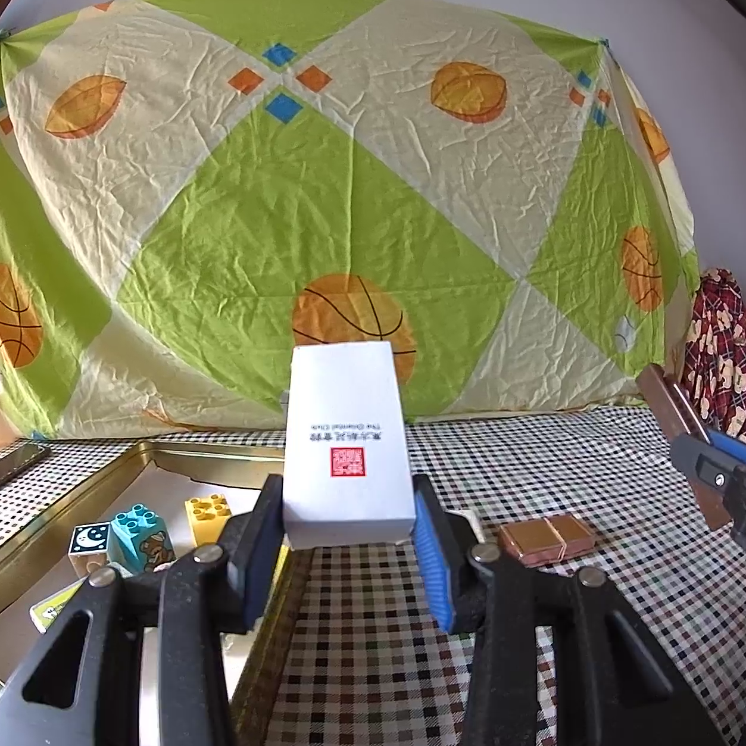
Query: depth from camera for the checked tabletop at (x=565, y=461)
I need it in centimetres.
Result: About 37.8 cm from the camera.
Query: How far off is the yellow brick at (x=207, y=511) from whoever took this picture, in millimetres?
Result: The yellow brick at (x=207, y=511) sits about 235 mm away.
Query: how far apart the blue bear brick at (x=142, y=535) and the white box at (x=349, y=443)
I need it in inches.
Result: Roughly 7.2 in.
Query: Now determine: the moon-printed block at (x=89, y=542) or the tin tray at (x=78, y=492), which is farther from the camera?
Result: The tin tray.
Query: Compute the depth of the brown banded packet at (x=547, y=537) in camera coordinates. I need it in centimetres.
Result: 22.9 cm, roughly.
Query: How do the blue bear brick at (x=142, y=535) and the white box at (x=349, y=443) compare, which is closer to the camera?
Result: The nearer one is the white box.
